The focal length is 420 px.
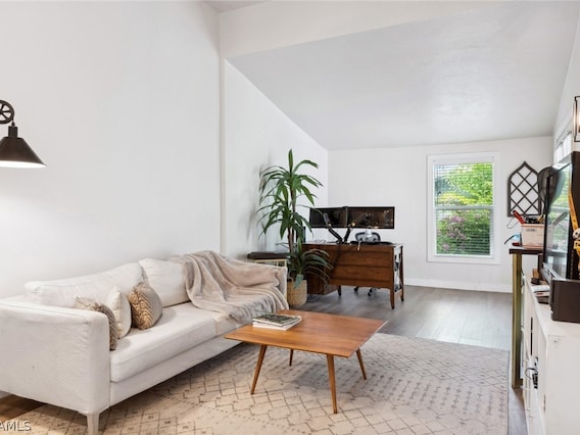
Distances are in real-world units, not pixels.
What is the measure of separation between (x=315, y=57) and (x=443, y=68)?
50.3 inches

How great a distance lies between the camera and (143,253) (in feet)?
11.8

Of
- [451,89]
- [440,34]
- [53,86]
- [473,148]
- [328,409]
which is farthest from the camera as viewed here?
[473,148]

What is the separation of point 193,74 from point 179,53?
0.80 ft

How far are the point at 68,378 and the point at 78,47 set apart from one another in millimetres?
2270

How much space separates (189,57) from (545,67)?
3386 mm

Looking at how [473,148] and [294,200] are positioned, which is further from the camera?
[473,148]

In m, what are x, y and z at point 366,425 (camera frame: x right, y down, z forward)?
(0.40, 1.08, 2.21)

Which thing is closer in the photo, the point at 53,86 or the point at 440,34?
the point at 53,86

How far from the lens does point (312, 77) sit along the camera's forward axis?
470cm

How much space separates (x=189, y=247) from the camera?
4113mm

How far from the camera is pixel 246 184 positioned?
4.92 m

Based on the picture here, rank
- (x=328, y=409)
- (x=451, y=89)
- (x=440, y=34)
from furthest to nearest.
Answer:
(x=451, y=89)
(x=440, y=34)
(x=328, y=409)

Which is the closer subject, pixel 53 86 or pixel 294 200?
pixel 53 86

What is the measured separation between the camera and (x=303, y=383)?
2.76m

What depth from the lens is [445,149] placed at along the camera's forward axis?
6.36 meters

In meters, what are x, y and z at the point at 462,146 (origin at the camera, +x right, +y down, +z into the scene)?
(2.54, -1.05, 6.28)

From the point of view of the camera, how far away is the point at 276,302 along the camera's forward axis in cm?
365

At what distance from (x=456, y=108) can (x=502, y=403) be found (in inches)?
141

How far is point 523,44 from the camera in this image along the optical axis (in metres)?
3.68

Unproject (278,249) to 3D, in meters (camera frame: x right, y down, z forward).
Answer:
(-0.16, 0.42, 5.57)

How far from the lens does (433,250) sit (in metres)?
6.49

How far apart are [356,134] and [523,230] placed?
3789 mm
